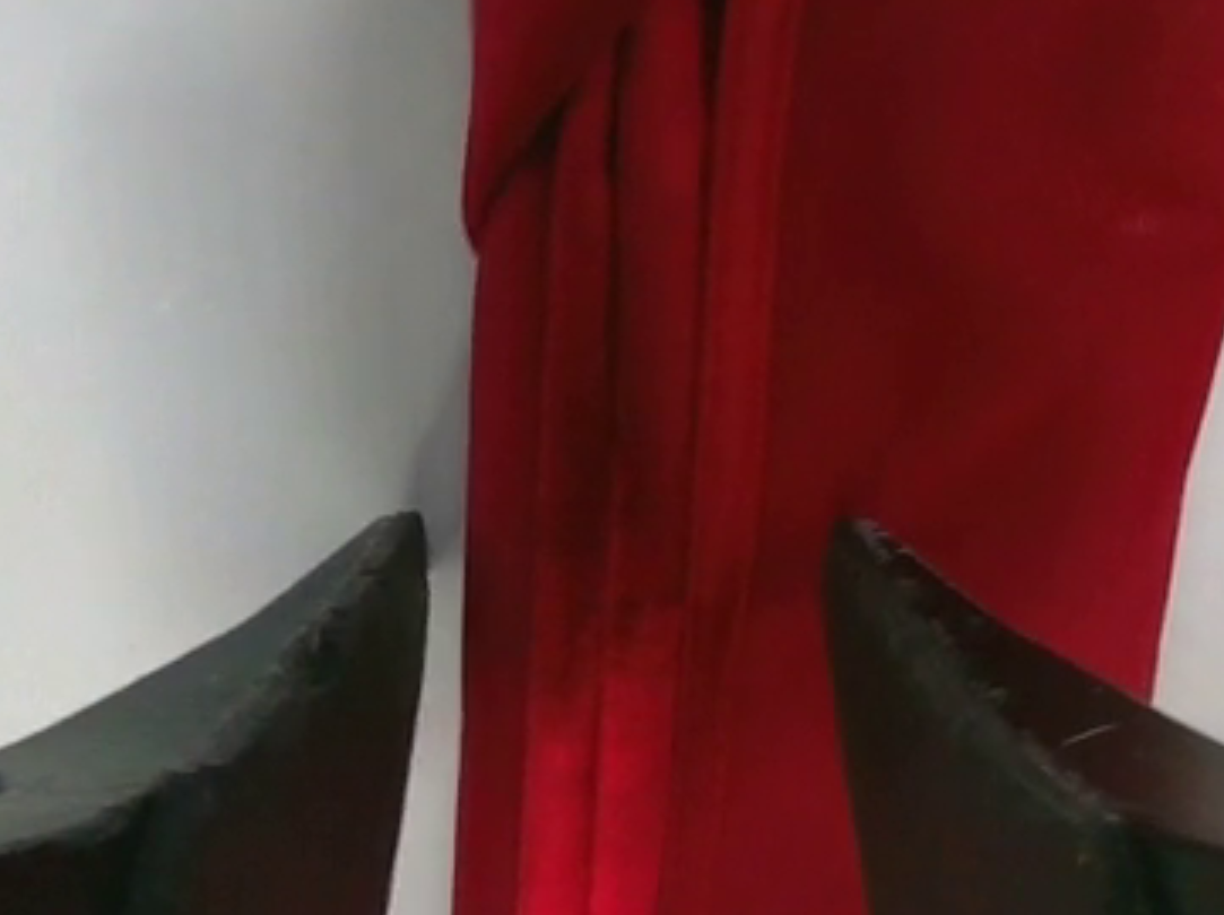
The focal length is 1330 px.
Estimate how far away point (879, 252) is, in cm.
14.0
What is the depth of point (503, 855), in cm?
15.3
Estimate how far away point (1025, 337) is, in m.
0.144
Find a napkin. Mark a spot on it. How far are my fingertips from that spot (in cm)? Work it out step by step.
Where the fingertips would meet: at (621, 546), depth ≈ 14.9 cm
Napkin: at (890, 252), depth ≈ 14.0 cm
Forward = object depth - fingertip depth = 14.0 - 14.9 = -0.9 cm
Right of the fingertips ≈ 2.8 cm
Down from the fingertips ≈ -3.2 cm
Distance = √(forward² + right² + down²) = √((-0.9)² + 2.8² + (-3.2)²) = 4.3 cm
